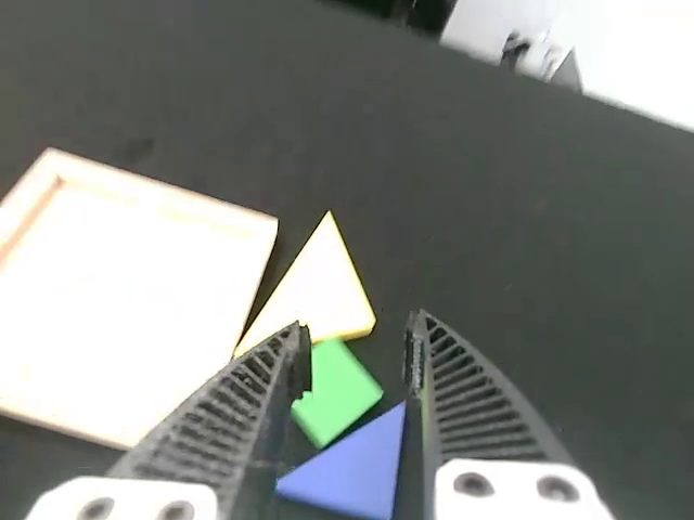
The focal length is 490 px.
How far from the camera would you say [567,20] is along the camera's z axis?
1375 mm

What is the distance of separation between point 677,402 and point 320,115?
263 mm

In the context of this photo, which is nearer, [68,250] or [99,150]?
[68,250]

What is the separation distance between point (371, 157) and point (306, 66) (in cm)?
9.1

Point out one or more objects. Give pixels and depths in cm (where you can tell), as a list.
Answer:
- green square [337,391]: 21.8 cm
- blue triangle [354,468]
- yellow triangle [313,287]: 24.7 cm

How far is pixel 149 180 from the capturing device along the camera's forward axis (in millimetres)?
262

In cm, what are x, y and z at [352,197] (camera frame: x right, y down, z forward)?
(0.7, -3.2, 28.8)

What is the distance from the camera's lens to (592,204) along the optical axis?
0.338 metres

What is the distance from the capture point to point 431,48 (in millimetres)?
398

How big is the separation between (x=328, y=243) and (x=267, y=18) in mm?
203

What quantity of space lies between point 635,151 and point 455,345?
0.359 metres

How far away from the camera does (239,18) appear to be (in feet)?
1.179

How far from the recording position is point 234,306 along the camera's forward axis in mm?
231

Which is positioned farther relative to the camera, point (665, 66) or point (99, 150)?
point (665, 66)

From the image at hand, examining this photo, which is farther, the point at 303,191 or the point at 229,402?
the point at 303,191

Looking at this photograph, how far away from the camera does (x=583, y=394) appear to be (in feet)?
0.824

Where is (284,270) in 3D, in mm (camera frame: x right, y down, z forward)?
(-29, 9, 250)

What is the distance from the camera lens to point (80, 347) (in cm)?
20.6
